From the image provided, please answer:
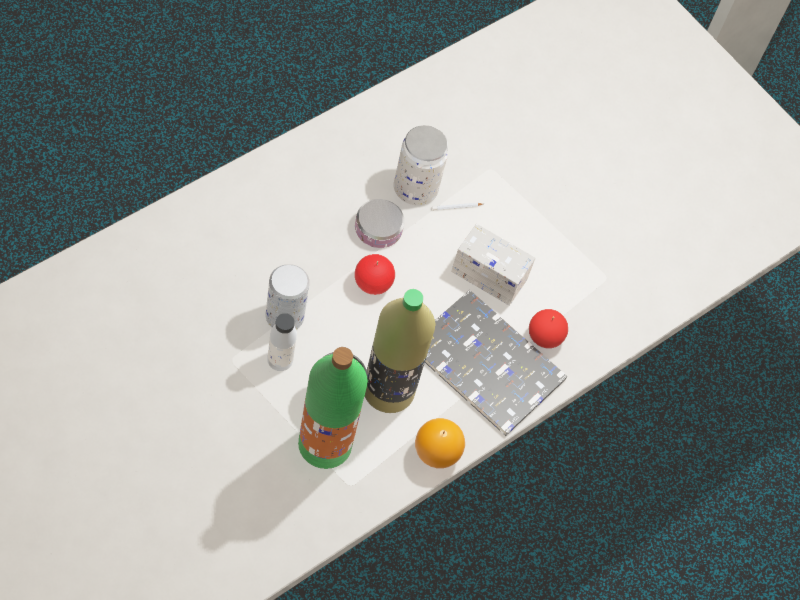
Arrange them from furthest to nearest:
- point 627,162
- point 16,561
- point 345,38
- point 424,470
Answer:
point 345,38 → point 627,162 → point 424,470 → point 16,561

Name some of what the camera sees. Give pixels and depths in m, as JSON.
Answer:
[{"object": "jar", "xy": [421, 165], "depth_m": 2.729}]

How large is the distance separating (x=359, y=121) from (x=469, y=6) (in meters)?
1.285

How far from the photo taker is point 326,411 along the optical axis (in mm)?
2386

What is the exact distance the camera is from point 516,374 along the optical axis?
2679mm

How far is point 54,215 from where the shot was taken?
363.9 cm

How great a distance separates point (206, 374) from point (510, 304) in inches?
21.23

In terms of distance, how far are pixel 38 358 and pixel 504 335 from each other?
30.58 inches

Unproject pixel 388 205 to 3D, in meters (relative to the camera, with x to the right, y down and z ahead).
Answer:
(-0.020, -0.165, 2.788)

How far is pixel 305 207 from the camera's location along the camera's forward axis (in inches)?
110.48

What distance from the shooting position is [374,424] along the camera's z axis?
261.5cm

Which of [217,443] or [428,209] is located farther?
[428,209]

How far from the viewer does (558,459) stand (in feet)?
11.462

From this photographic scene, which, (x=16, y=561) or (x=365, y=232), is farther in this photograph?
(x=365, y=232)

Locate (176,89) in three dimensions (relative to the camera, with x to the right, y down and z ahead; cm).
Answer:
(-54.1, -50.9, 385.4)

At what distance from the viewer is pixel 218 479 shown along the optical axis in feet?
8.314

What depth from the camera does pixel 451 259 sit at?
2.790 meters

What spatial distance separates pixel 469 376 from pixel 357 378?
356mm
